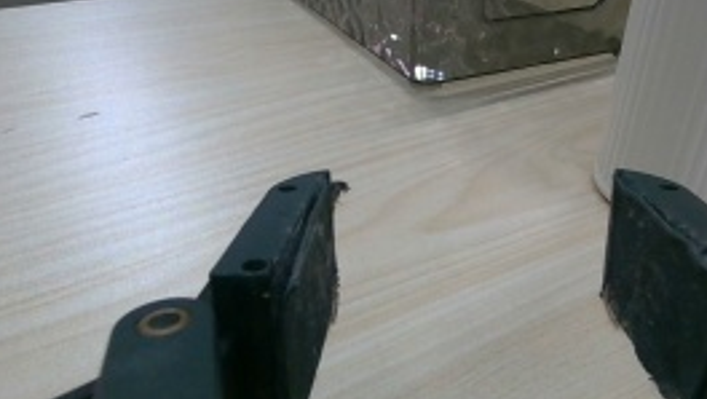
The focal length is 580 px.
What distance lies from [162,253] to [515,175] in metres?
0.139

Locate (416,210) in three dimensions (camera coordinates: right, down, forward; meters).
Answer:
(0.025, 0.004, 0.222)

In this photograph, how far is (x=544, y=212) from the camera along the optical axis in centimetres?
21.8

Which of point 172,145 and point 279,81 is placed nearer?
point 172,145

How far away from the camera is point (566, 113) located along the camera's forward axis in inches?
11.22

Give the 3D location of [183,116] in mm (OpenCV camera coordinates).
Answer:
(-80, -40, 288)

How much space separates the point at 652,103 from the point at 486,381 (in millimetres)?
109

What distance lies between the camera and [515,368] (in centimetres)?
15.9

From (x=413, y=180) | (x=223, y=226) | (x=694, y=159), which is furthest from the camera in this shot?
(x=413, y=180)

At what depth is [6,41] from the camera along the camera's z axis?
0.372m

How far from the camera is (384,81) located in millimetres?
317

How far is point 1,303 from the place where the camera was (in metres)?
0.189

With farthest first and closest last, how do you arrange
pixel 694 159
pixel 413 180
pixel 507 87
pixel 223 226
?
pixel 507 87 > pixel 413 180 > pixel 223 226 > pixel 694 159

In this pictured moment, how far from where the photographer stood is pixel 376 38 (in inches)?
12.54

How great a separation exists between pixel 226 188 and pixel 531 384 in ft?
0.453

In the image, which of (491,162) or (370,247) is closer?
(370,247)

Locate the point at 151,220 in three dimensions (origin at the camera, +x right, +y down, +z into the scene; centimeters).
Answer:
(-7.2, 0.7, 22.0)

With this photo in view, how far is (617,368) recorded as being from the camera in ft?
0.515

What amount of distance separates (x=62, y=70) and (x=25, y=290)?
0.182 m

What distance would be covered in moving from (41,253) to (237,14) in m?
0.254

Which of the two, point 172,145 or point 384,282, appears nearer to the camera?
point 384,282

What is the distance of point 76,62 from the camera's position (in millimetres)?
342
